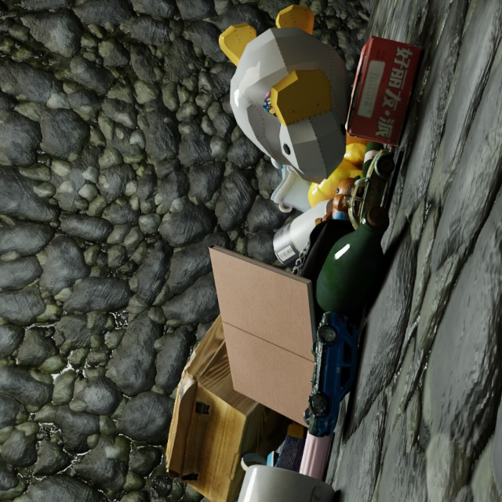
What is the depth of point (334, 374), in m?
0.669
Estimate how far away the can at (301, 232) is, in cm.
98.3
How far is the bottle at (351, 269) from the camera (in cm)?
66.6
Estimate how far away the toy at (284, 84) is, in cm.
81.8
